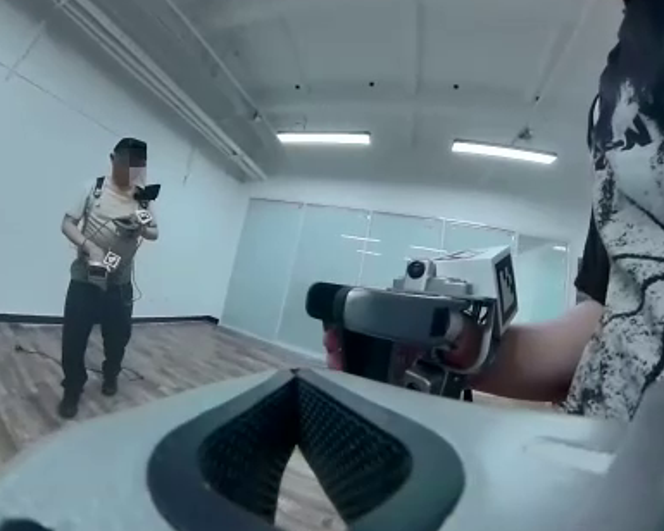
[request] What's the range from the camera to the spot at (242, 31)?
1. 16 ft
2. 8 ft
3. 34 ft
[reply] 2.
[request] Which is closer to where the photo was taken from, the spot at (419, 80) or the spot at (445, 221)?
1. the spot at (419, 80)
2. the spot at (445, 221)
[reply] 1.
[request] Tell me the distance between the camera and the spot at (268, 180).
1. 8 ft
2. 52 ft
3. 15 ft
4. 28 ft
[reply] 3.
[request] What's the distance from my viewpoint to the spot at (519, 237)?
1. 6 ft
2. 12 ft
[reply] 2.
